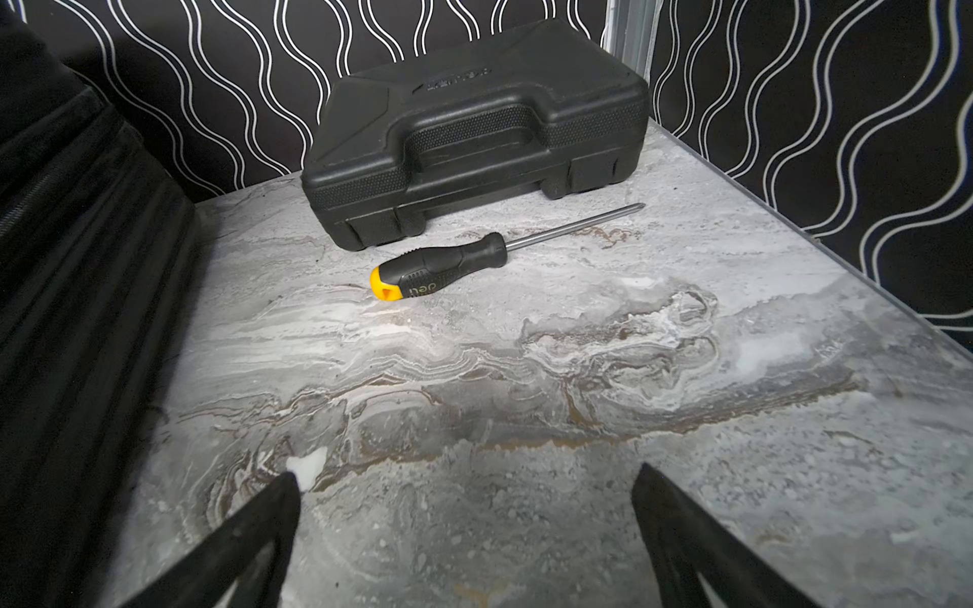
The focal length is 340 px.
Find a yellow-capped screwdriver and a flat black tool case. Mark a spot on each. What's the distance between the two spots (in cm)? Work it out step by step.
Yellow-capped screwdriver: pixel (437, 265), depth ≈ 21.3 cm
Flat black tool case: pixel (473, 132), depth ≈ 24.8 cm
Difference across the image ≈ 9.6 cm
Depth difference = 24.8 - 21.3 = 3.5 cm
Total distance = √(difference across the image² + depth difference²) = √(9.6² + 3.5²) = 10.2 cm
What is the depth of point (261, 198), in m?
0.354
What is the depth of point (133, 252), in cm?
22.4
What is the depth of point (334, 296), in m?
0.239
